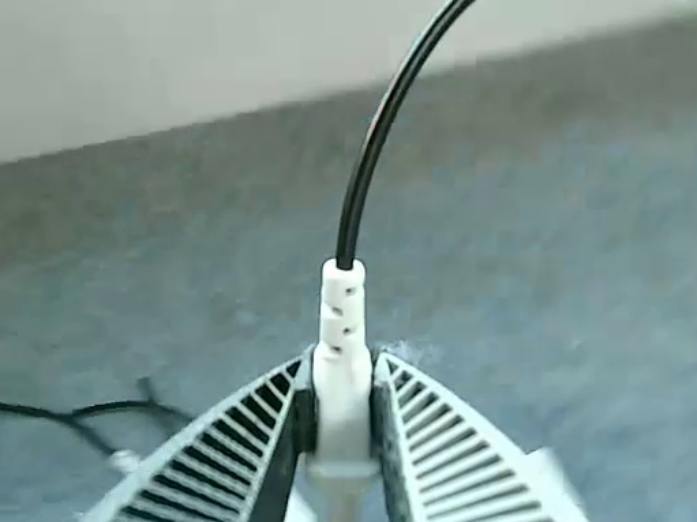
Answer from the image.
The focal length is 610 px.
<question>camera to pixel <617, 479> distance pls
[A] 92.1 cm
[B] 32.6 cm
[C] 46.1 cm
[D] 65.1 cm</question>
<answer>B</answer>
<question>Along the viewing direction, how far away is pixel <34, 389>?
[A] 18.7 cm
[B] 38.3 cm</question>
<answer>B</answer>
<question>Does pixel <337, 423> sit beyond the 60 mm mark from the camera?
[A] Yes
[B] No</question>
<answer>A</answer>
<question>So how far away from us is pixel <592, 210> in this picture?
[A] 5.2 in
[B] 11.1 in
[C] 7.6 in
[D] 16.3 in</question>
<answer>D</answer>
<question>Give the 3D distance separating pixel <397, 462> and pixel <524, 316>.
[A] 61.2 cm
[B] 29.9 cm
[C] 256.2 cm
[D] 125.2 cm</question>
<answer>B</answer>
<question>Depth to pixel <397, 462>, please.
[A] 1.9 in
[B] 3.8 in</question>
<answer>B</answer>
